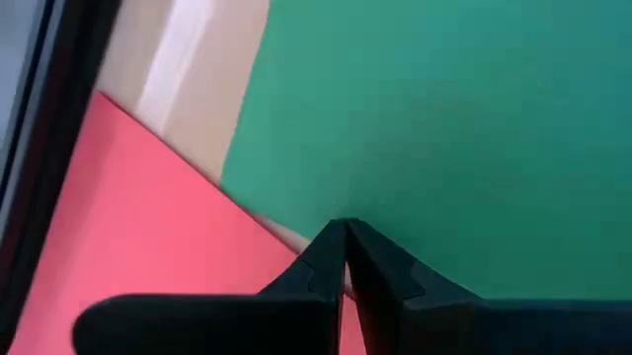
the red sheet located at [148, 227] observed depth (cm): 15
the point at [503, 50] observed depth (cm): 9
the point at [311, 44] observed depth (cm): 11
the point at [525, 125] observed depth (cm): 9
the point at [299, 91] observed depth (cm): 11
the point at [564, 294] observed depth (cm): 8
